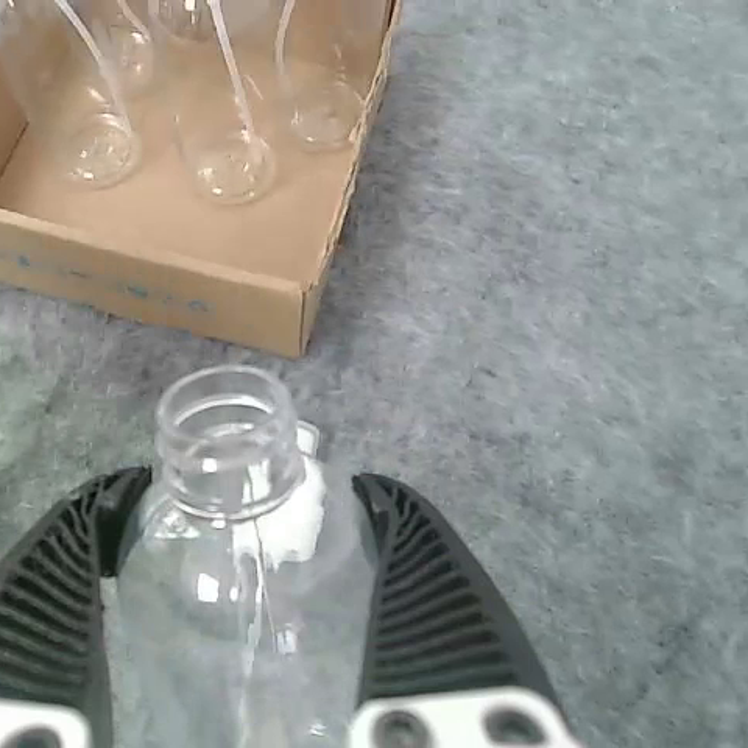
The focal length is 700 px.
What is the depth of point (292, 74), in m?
0.34
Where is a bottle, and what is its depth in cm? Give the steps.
Position in the image: (56, 61)
Opposite edges: (20, 104), (112, 62)
Span in the image = sqrt((112 - 20)^2 + (104 - 62)^2) = 101 px
Actual span: about 4.6 cm
Distance = focal length * actual span / span in the image = 700 * 4.6 / 101 = 31.9 cm
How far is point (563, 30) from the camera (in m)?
0.35
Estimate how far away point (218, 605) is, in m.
0.12
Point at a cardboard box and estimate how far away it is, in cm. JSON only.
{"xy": [139, 248], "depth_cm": 23.3}
